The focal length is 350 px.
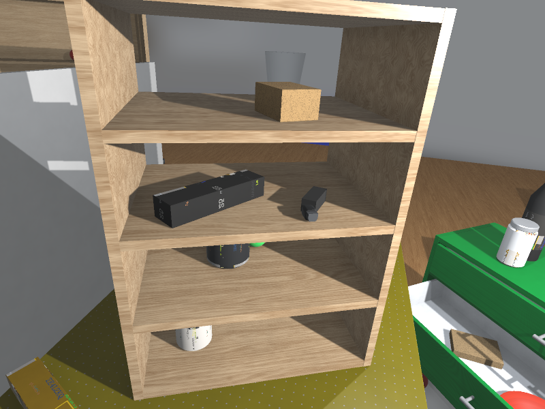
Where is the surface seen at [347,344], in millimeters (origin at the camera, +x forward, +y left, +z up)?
(703, -151, -282)

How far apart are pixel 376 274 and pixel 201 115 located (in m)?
0.393

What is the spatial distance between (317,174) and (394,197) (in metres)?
0.218

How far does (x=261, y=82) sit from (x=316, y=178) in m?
0.251

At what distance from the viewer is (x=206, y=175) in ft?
2.282

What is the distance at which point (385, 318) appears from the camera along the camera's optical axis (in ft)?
2.616

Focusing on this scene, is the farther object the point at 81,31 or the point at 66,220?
the point at 66,220

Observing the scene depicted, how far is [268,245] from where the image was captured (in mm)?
750

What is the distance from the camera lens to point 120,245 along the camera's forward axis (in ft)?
1.516

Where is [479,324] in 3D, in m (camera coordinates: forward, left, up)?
(1.134, -0.675, -0.389)

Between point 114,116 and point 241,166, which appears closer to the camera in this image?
point 114,116

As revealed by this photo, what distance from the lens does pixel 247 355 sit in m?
0.666

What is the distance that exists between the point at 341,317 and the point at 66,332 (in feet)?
3.125

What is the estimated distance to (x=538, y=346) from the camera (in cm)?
88.6

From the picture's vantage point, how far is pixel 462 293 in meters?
1.076

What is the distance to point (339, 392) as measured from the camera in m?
0.621

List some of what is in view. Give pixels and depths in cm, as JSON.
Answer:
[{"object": "block", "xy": [315, 198], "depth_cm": 56.5}, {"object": "box", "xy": [207, 197], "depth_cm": 52.5}]

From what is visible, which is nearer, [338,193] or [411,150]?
[411,150]
